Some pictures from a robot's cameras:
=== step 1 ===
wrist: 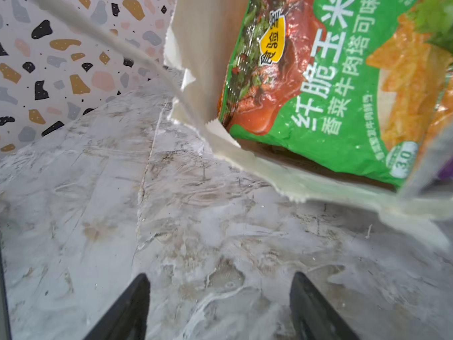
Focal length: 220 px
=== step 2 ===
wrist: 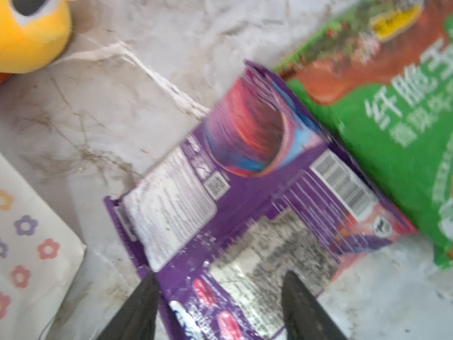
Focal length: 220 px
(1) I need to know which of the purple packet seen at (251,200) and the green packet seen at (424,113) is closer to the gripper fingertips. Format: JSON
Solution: {"answer": "purple packet"}
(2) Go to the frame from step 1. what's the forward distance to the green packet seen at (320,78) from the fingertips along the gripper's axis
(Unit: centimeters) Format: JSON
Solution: {"answer_cm": 7}
